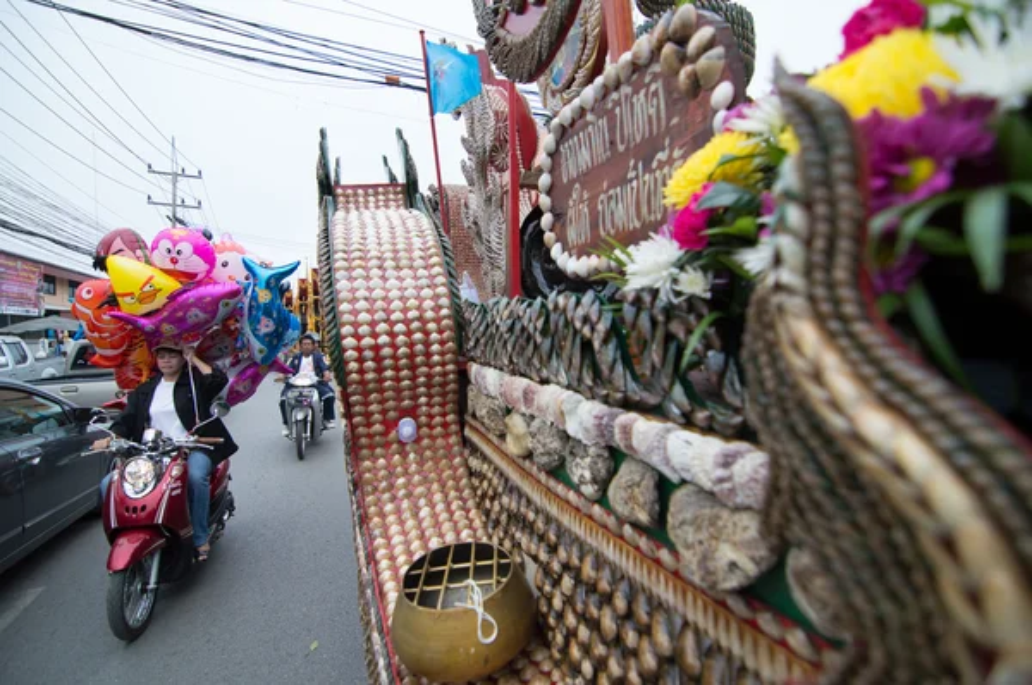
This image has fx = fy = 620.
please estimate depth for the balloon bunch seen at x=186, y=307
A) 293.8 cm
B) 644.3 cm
A

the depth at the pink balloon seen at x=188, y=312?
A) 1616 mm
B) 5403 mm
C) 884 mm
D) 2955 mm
D

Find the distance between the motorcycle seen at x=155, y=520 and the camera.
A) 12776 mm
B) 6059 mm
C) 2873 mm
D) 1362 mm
C

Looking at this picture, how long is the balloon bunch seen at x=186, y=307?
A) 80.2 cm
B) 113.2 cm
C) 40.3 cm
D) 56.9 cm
B

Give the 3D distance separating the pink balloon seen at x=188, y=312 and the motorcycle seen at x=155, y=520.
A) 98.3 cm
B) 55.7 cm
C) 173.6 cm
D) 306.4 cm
A

